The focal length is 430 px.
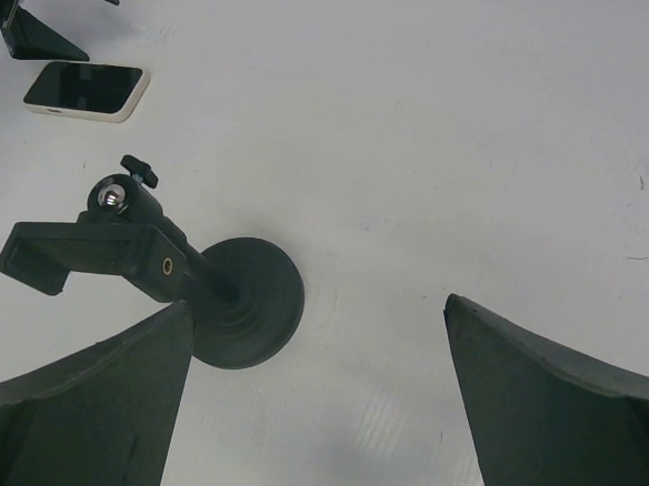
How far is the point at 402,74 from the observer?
44.4 centimetres

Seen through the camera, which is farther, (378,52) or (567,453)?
(378,52)

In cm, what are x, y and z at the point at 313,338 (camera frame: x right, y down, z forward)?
(-0.8, 7.6, 34.0)

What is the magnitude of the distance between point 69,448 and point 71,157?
1.587 ft

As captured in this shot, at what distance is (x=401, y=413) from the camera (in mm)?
305

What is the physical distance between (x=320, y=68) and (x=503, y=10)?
201 mm

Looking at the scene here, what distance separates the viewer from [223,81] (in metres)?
0.485

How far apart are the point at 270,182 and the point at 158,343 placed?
310 mm

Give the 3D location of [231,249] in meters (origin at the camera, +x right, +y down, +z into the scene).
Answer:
(-0.080, 0.006, 0.373)

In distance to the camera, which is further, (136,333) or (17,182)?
(17,182)

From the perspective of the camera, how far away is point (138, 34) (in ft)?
1.810

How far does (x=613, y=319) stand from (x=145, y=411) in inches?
12.73

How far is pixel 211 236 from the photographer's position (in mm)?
399

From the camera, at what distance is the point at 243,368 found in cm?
33.9

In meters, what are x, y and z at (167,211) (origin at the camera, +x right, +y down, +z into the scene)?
(-0.153, -0.030, 0.421)

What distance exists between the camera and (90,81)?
51.1 cm

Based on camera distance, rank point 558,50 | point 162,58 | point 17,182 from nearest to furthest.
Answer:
1. point 558,50
2. point 17,182
3. point 162,58

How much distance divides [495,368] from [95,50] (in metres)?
0.623

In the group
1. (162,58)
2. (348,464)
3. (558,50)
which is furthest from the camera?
(162,58)

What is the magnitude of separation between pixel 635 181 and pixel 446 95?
17.8 centimetres

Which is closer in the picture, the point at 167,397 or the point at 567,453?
the point at 567,453

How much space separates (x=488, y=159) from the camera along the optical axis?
1.258 ft

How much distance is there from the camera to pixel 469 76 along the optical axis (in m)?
0.428
